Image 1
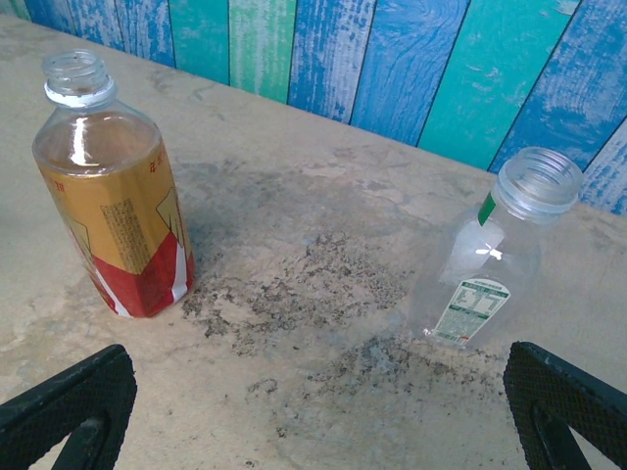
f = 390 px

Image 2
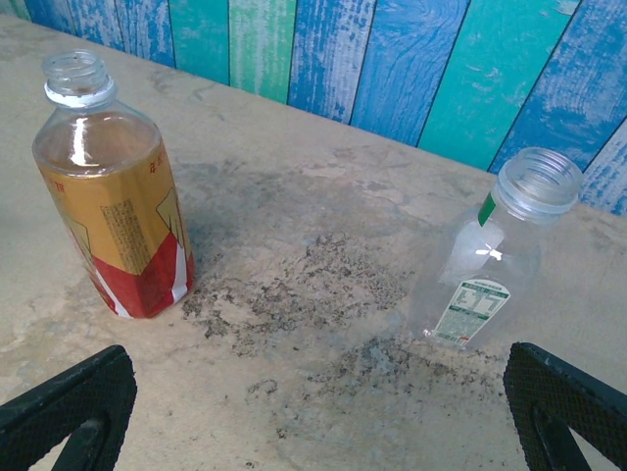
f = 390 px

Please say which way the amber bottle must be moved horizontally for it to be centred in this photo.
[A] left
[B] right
B
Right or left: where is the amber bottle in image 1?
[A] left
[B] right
A
